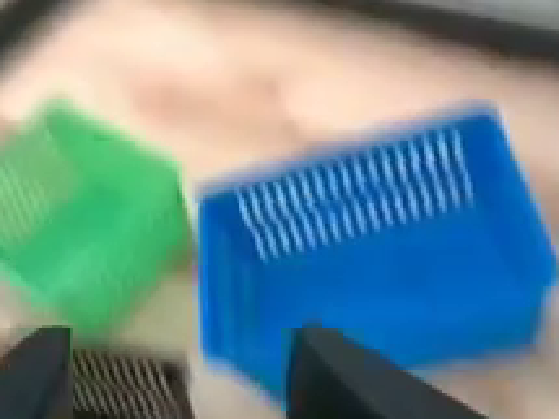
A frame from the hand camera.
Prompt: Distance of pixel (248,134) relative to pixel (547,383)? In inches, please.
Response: 10.0in.

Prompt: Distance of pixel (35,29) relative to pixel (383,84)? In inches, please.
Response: 14.8in.

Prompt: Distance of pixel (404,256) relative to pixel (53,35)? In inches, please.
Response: 17.3in.

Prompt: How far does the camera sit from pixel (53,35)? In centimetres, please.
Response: 75.8cm.

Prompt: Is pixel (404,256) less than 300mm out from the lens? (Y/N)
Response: N.

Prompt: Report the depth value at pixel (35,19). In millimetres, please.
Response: 790mm.

